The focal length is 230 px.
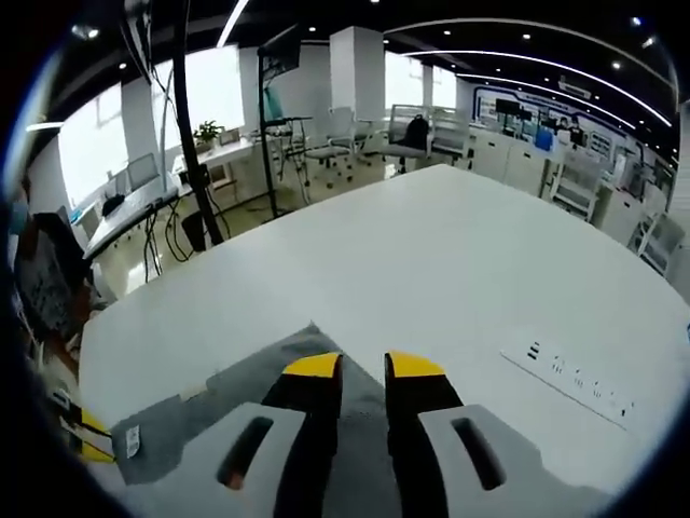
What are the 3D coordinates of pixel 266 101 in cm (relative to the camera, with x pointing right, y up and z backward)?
(-60.4, 100.6, -120.5)

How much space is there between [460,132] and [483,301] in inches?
95.74

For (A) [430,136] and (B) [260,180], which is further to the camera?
(B) [260,180]

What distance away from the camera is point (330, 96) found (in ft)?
12.856

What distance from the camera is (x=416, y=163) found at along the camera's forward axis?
105.63 inches

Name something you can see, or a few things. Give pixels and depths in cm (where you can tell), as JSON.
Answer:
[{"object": "power strip", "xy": [571, 378]}, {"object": "towel", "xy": [243, 372], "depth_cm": 19.1}]

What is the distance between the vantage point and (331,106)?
396.3 centimetres

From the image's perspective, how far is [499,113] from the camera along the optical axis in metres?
3.755

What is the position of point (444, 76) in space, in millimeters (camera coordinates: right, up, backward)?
(2470, 4953, -4663)

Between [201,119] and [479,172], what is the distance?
165.18 inches

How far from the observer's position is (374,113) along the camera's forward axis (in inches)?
142.27

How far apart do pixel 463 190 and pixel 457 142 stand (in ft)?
6.580

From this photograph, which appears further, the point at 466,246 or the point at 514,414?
the point at 466,246

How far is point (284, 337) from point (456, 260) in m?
0.264

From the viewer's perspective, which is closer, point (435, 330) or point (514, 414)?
point (514, 414)

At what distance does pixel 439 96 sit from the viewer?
4888mm

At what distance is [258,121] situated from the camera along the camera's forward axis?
3402mm

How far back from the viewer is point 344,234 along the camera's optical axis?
15.50 inches
